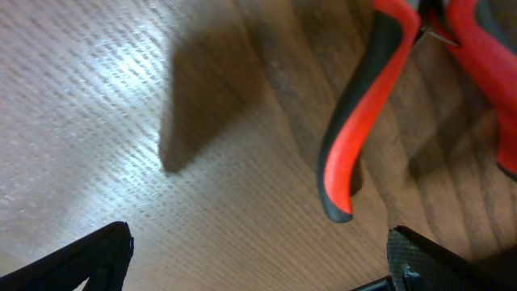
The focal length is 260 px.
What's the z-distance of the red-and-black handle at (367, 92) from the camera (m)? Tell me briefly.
0.078 m, roughly.
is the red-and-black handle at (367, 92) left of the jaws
no
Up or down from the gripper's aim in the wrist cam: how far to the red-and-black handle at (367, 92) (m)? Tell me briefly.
Estimate: 0.052 m up.
